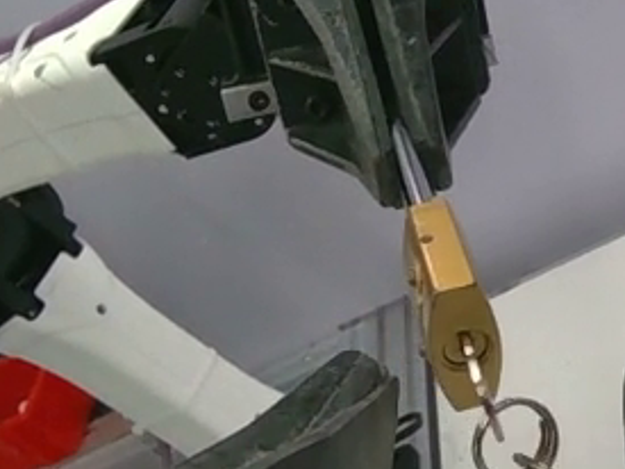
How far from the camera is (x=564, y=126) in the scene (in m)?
0.833

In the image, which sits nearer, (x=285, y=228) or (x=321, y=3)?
(x=321, y=3)

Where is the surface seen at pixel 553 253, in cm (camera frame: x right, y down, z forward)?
(23.0, 1.8, 91.7)

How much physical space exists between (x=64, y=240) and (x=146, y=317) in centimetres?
6.5

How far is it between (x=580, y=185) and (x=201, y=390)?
0.416 meters

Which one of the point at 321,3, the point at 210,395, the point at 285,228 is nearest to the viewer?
the point at 321,3

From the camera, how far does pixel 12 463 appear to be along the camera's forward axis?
3.691 feet

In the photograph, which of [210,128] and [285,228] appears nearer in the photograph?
[210,128]

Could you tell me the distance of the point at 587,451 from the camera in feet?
2.281

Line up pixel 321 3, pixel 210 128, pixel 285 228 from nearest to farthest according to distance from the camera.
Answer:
pixel 321 3 < pixel 210 128 < pixel 285 228

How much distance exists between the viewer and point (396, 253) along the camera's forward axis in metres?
0.930

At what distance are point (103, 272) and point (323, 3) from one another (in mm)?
403

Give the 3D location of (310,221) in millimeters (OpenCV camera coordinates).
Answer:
(1, -11, 914)

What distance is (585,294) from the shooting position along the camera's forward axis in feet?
2.676

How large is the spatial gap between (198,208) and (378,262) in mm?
170

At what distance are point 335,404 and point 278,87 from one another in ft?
0.574

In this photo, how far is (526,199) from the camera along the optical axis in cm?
88.2

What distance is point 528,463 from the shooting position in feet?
2.295

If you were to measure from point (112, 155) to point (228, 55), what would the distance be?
9.6 centimetres

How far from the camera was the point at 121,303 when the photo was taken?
608 mm

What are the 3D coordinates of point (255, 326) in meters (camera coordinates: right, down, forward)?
(-0.051, 0.091, 0.998)

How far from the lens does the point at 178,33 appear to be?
39.5cm
